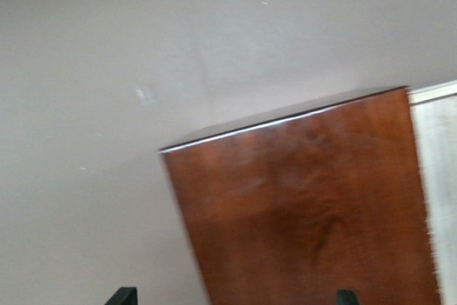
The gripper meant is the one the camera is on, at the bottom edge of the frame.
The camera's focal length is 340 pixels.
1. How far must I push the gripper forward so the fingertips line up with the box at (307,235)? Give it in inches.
7.6 in.
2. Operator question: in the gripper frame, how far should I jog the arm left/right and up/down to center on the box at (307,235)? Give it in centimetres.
It's 6.2 cm to the right and 2.5 cm down in the gripper's frame.
